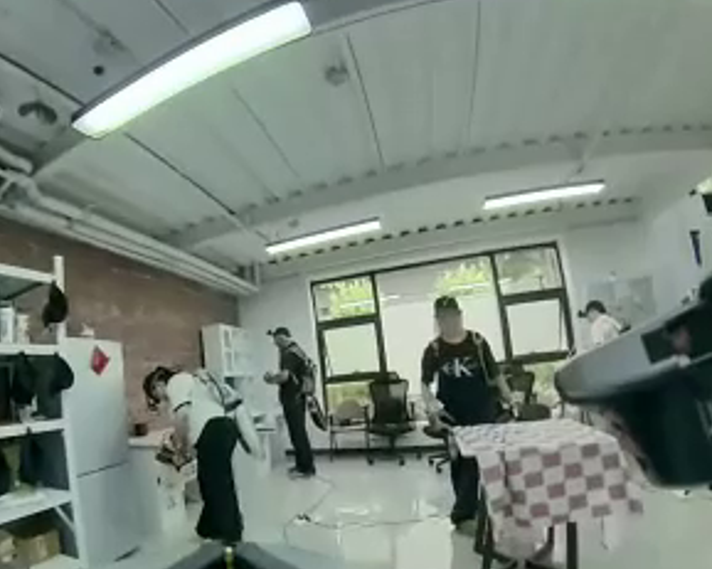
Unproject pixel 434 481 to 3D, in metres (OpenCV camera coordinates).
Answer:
(1.076, 2.320, 4.294)

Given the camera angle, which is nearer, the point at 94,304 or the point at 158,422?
the point at 94,304

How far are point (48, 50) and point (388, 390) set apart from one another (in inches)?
212.53

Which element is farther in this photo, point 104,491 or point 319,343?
point 319,343

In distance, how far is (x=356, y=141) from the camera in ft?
10.837

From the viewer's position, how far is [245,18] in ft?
4.696

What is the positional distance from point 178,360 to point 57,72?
3.438m

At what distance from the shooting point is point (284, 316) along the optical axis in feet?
18.833

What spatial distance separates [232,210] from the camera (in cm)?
399.3

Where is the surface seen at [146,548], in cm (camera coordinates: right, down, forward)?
(-151.4, 206.1, 209.9)

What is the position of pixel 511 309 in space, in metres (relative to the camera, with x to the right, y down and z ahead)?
(2.190, 0.296, 5.453)

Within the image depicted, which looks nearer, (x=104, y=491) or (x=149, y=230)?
(x=104, y=491)

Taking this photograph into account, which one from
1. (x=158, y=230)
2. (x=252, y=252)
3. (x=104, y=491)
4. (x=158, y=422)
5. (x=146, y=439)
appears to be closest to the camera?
(x=104, y=491)

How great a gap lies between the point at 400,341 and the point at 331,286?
4.307 feet

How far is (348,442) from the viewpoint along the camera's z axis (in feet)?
18.562

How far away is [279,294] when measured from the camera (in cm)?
581.4

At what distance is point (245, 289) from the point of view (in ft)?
18.203

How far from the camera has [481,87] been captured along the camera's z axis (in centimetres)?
285.2

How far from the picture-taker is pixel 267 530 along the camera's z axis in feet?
8.974

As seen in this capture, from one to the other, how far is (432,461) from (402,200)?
3.519 metres

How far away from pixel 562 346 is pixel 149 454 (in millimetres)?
5372

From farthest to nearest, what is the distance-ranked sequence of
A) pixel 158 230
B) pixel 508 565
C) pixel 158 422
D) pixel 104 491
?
pixel 158 230 > pixel 158 422 > pixel 508 565 > pixel 104 491

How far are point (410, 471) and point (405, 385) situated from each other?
124.4 cm
